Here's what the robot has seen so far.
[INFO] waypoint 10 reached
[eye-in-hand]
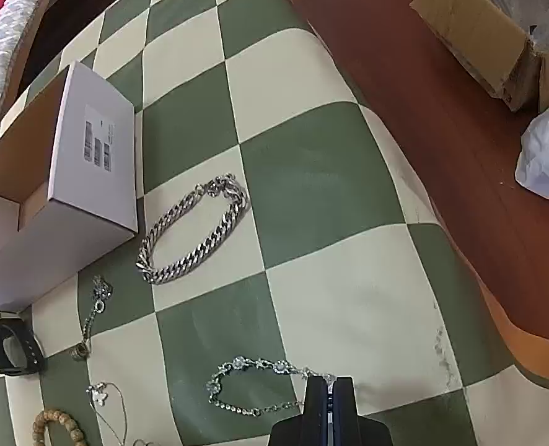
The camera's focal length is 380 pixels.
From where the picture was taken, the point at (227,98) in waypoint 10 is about 24.6 centimeters away.
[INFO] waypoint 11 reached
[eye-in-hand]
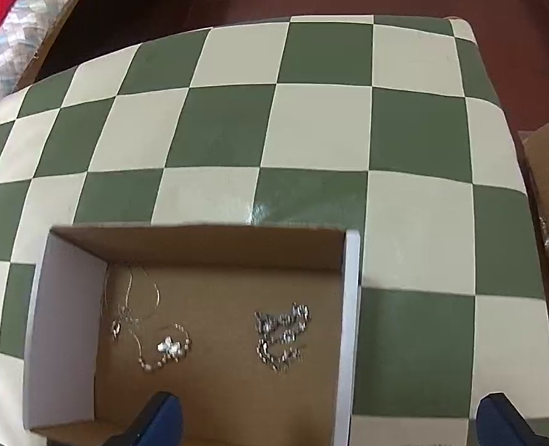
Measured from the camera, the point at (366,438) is 19.9 centimeters away.
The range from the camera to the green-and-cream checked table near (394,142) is 26.6 centimeters.
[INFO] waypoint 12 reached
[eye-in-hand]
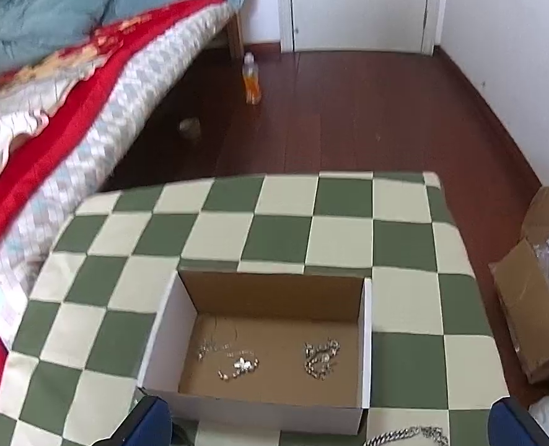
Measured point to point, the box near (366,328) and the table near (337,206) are 23.7 centimeters apart.
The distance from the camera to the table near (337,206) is 49.8 centimeters.
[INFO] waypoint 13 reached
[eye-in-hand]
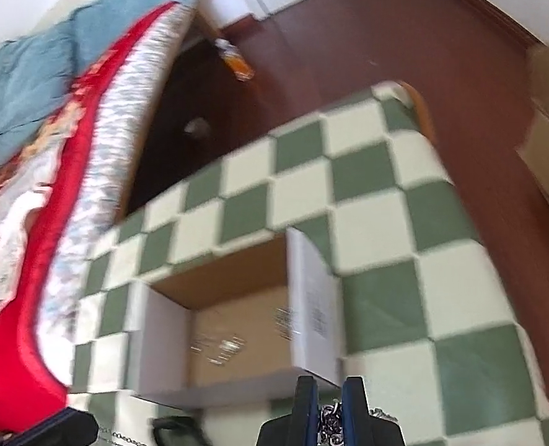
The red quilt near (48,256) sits 66.9 centimeters from the camera.
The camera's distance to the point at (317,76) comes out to 143.4 centimeters.
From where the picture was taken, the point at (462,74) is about 107.0 centimeters away.
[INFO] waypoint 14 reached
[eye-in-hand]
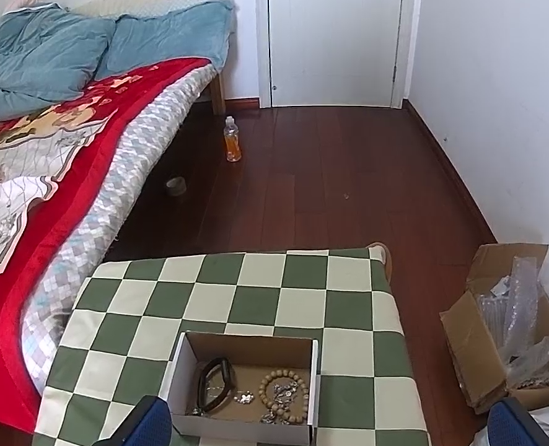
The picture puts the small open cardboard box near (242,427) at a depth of 39.8 centimeters.
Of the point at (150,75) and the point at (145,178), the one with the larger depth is the point at (150,75).
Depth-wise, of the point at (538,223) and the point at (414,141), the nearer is the point at (538,223).
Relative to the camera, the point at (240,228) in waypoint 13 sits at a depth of 46.3 centimeters.
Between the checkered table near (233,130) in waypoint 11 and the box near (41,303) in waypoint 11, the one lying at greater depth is the checkered table.
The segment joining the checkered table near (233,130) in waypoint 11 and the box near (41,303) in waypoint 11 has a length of 18.4 centimeters.
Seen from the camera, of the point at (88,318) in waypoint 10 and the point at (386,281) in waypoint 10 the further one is the point at (88,318) in waypoint 10.
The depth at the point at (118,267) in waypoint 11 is 26.4 centimeters.
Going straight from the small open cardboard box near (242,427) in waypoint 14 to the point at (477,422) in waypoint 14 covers 75.2 centimeters.
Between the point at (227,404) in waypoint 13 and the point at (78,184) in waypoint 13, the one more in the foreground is the point at (227,404) in waypoint 13.
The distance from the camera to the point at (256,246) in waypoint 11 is 20.7 centimeters.
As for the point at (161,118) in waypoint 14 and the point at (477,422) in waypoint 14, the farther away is the point at (161,118) in waypoint 14.
